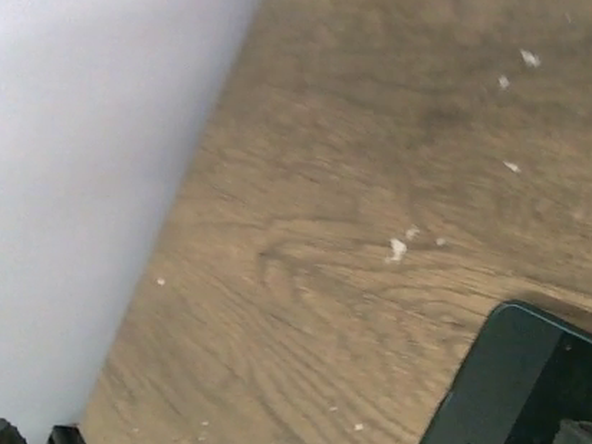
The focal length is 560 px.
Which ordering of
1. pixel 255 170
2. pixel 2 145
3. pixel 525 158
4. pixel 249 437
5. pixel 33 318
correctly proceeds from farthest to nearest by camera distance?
pixel 33 318
pixel 2 145
pixel 255 170
pixel 249 437
pixel 525 158

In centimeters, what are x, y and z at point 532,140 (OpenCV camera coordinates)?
(13.4, -4.6, 32.4)

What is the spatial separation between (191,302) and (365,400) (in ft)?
0.813

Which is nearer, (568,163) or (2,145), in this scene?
(568,163)

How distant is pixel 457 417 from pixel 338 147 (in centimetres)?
23.9

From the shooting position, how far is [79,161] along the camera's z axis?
644mm

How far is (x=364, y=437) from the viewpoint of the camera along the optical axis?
336mm

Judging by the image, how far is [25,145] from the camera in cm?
60.8

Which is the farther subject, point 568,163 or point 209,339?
point 209,339

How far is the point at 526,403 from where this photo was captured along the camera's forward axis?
0.262m

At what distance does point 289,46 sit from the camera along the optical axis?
57.0cm

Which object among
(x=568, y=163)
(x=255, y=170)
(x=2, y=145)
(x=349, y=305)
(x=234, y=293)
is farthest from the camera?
(x=2, y=145)

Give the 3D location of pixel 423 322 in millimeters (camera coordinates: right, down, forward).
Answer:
(76, 60, 335)

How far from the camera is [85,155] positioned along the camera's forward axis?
0.646m

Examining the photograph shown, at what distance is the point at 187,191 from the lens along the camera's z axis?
2.070 feet

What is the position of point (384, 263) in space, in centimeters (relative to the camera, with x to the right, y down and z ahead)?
(5.8, 2.8, 37.4)

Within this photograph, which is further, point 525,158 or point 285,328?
point 285,328

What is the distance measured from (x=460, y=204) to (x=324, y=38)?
0.832ft

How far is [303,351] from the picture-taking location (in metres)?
0.402

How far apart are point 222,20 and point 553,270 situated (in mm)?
545

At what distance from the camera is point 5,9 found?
57.0 cm

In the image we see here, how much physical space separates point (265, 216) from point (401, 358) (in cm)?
20.5

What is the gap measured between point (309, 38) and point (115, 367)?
40.9 centimetres
